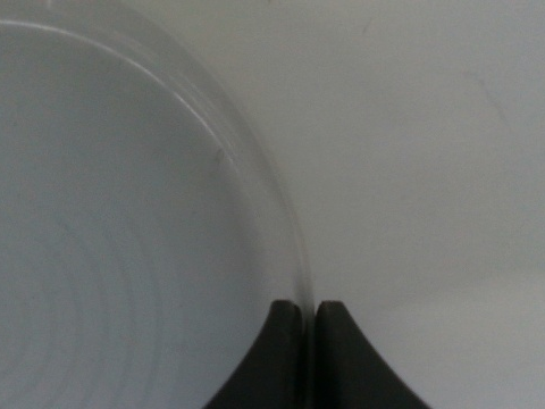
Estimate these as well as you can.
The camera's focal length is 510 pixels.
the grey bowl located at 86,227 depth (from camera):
14.6 centimeters
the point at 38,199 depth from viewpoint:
14.6 centimeters
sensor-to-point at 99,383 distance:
14.8 centimeters
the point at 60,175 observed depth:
14.6 centimeters
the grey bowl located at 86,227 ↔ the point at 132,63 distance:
4.8 centimeters
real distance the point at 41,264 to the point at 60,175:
2.6 centimeters
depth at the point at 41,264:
14.7 centimeters
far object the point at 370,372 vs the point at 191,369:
the point at 191,369
